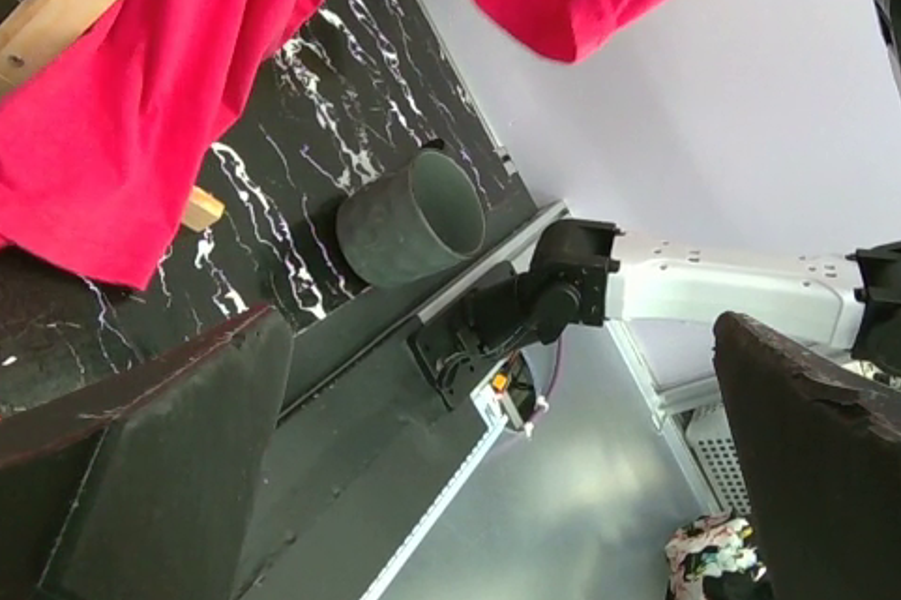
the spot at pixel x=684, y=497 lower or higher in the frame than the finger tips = lower
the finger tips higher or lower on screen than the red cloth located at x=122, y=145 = lower
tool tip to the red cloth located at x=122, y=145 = 29.9 centimetres
